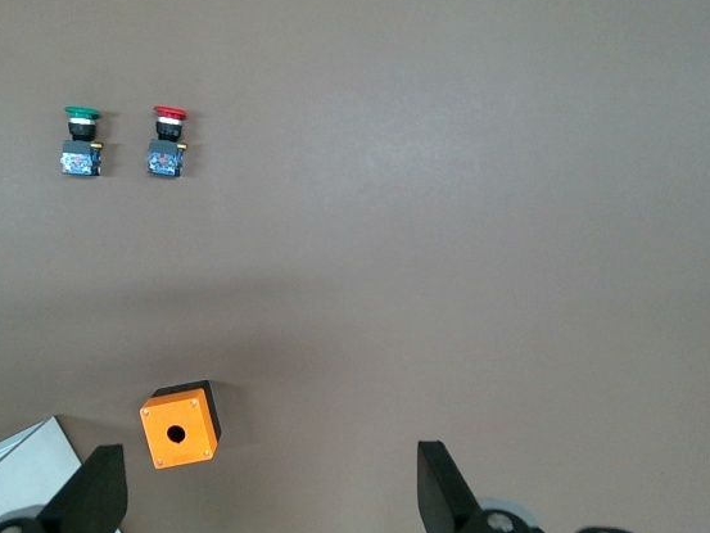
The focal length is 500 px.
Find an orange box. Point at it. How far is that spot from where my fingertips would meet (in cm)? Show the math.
Where the fingertips would meet: at (272, 451), depth ~ 16.4 cm
Orange box: at (180, 421), depth ~ 58.5 cm
Forward = object depth - fingertip depth = 58.5 - 16.4 = 42.1 cm
Right of the fingertips ~ -13.6 cm
Down from the fingertips ~ 11.9 cm
Total distance = sqrt(forward**2 + right**2 + down**2) = sqrt(42.1**2 + (-13.6)**2 + 11.9**2) = 45.8 cm
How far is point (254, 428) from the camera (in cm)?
65.1
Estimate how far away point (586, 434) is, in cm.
64.4
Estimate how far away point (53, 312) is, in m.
0.635
